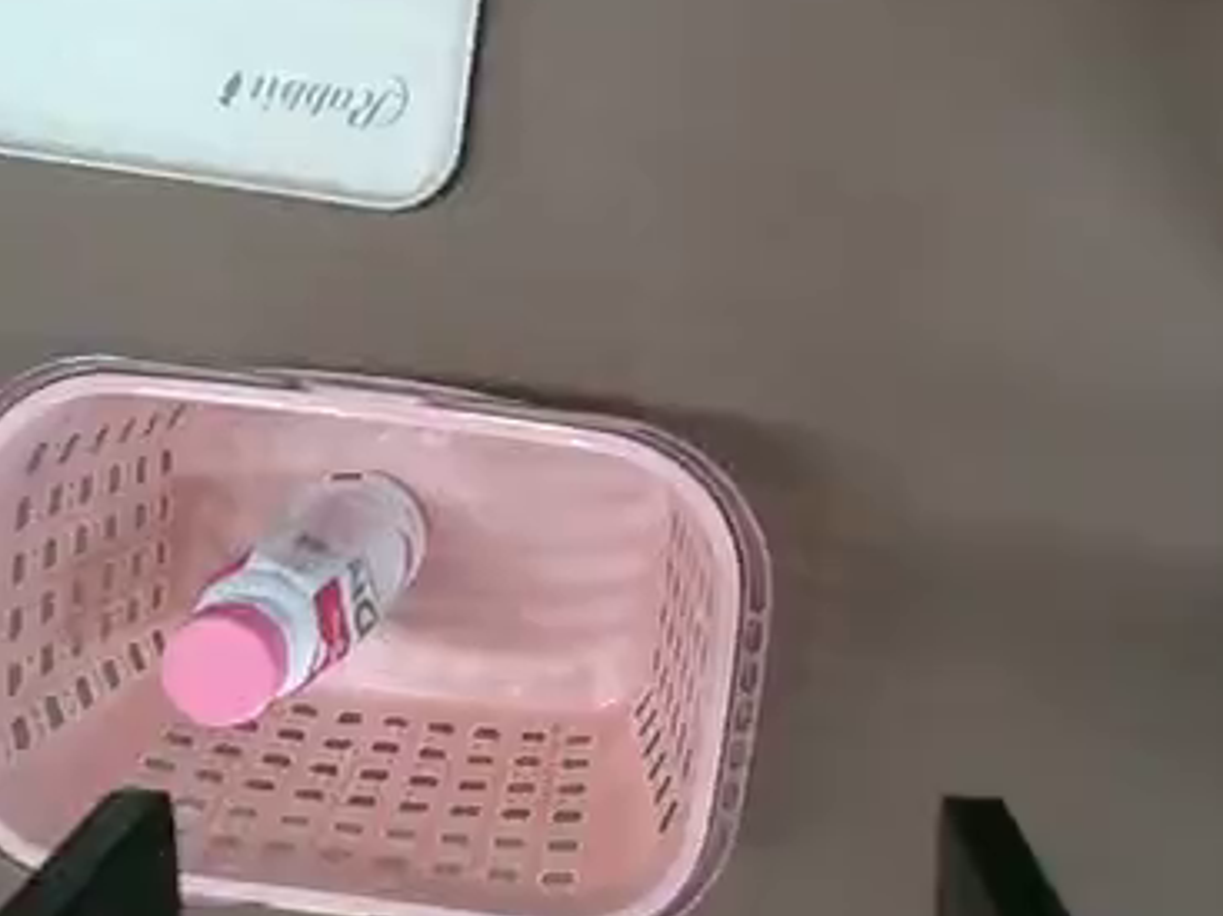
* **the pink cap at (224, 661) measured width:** 0.041 meters.
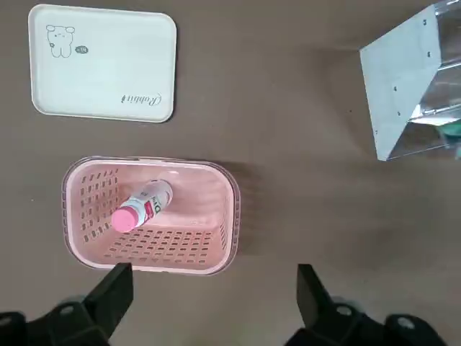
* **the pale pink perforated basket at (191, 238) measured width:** 0.201 meters.
